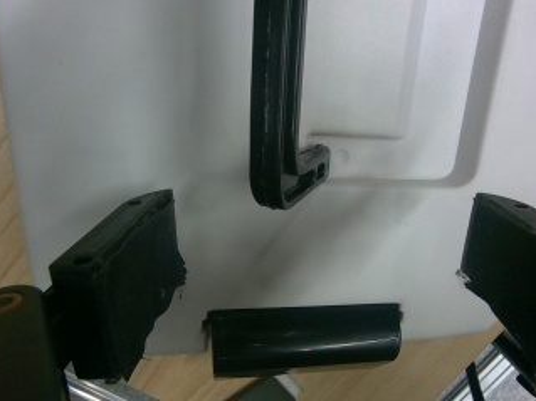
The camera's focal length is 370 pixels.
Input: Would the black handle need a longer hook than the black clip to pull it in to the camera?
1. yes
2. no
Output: 2. no
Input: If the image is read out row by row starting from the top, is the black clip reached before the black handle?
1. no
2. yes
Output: 1. no
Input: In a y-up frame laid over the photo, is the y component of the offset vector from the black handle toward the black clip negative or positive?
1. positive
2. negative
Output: 2. negative
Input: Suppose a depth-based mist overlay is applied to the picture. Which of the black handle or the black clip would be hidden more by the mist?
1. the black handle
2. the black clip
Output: 2. the black clip
